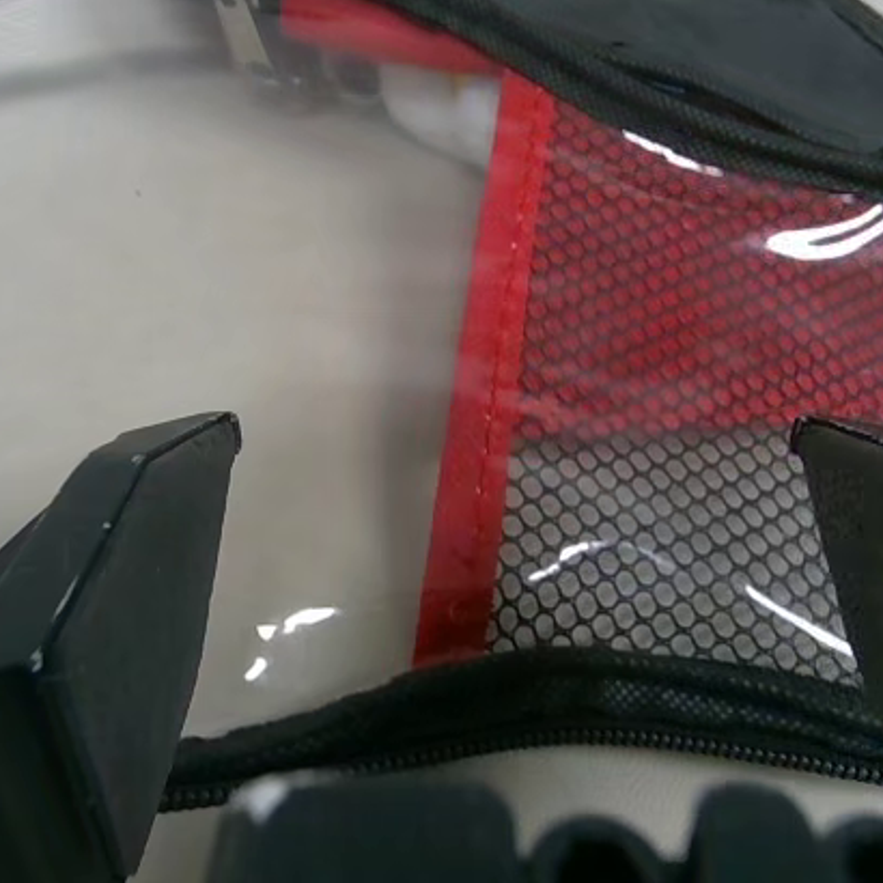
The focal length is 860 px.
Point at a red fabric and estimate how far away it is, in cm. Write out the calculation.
Pixel: (466, 517)
Opposite edges: (457, 367), (516, 375)
Apparent size = sqrt((516 - 457)^2 + (375 - 367)^2) = 60 px
Actual size: about 1.1 cm
Distance from the camera = focal length * actual size / apparent size = 860 * 1.1 / 60 = 15.8 cm
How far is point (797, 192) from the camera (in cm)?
17.6
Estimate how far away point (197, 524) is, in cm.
8.7
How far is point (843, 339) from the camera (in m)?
0.169
